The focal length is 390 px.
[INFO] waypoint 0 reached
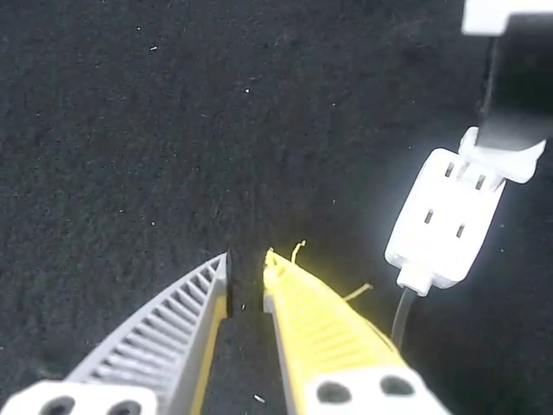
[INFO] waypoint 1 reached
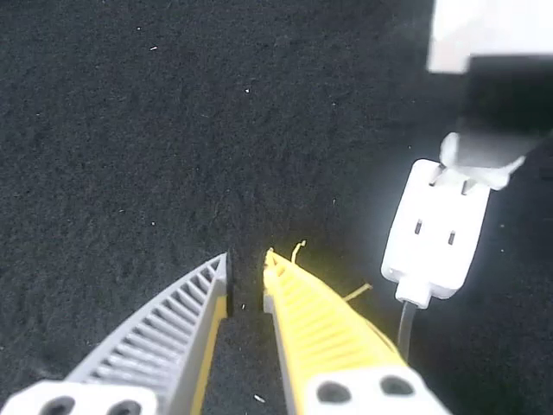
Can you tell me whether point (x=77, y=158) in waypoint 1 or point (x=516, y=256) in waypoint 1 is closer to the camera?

Pretty sure it's point (x=516, y=256) in waypoint 1.

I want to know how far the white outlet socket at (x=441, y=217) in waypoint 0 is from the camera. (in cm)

14.9 cm or so.

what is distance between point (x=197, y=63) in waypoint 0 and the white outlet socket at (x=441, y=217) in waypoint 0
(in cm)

About 15.4 cm apart.

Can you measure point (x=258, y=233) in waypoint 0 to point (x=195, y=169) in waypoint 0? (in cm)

It's about 4.7 cm.

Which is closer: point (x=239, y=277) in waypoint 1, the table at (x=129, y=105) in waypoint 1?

It's point (x=239, y=277) in waypoint 1.

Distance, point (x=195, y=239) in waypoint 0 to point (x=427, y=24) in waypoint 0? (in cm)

About 17.1 cm, straight-line.

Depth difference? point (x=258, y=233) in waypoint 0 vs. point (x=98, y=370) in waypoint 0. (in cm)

My estimate is 9.6 cm.

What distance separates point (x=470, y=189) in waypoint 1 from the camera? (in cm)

The camera is 15.0 cm from point (x=470, y=189) in waypoint 1.

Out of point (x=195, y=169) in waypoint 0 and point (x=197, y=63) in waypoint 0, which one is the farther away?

That's point (x=197, y=63) in waypoint 0.

